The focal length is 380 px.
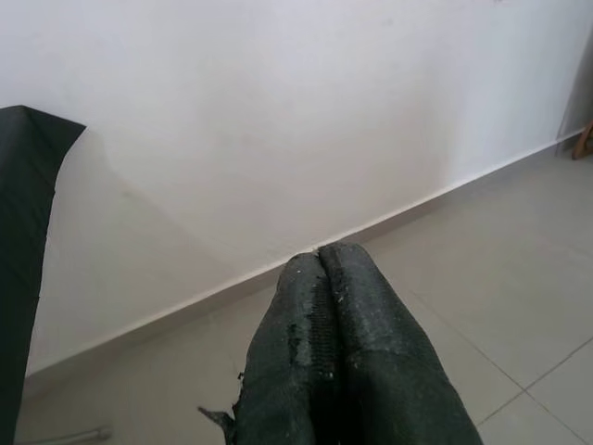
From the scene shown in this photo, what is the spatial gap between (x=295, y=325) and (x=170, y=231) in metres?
0.917

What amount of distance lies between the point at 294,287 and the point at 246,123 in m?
0.854

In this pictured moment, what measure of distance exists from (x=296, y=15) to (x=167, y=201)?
508 mm

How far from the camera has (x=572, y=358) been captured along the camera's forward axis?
2.978 ft

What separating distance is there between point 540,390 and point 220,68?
3.324ft

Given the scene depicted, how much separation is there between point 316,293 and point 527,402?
100.4 cm

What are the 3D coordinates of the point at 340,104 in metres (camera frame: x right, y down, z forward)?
(0.106, -0.306, 0.986)

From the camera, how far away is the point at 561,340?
3.087ft

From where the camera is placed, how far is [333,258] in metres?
0.086

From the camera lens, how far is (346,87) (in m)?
0.972

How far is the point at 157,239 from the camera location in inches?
36.22

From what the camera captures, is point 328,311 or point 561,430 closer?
point 328,311

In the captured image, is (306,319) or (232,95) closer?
(306,319)

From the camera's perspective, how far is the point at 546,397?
84.9 centimetres

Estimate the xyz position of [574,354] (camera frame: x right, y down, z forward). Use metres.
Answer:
(0.666, 0.323, 0.913)

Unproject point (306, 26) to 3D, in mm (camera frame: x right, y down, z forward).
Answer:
(15, -435, 838)

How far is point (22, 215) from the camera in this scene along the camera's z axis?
0.474 metres

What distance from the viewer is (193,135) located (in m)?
0.840

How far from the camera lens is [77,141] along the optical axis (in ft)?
2.394

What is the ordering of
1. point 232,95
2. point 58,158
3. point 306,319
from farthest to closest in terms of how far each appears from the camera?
1. point 232,95
2. point 58,158
3. point 306,319

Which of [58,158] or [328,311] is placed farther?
[58,158]

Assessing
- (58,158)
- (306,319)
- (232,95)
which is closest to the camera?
(306,319)
